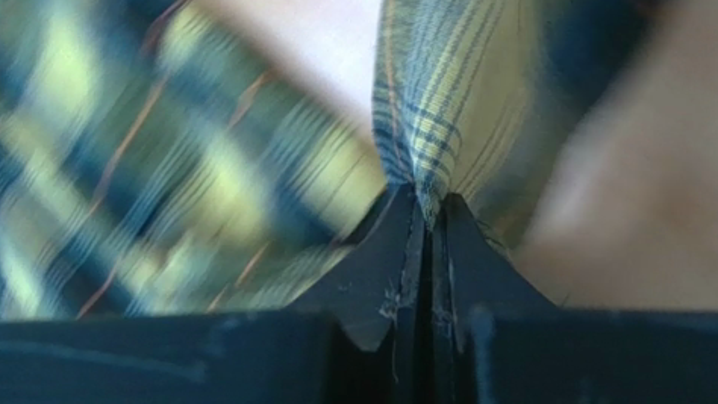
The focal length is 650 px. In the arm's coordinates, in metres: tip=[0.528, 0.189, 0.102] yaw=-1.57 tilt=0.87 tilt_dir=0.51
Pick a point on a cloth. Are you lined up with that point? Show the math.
Cloth: pixel (87, 168)
Spot straight below the gripper: (556, 146)
Offset right in the picture ≈ -0.263 m
Offset up in the picture ≈ -0.035 m
Picture right, in the arm's axes = (cos(yaw), sin(yaw)) = (cos(-1.57), sin(-1.57)) = (0.001, -1.000)
Picture up, in the arm's axes = (-sin(yaw), cos(yaw)) = (1.000, 0.001)
Move = offset right × picture right + offset up × picture up = -0.263 × (0.001, -1.000) + (-0.035) × (1.000, 0.001) = (-0.035, 0.263) m
Target = tip + move = (0.528, 0.189) + (-0.035, 0.263) = (0.493, 0.452) m
Length of the move = √((-0.035)² + 0.263²) = 0.265 m
Lined up (within 0.02 m)? 0.265 ≥ 0.02, so no
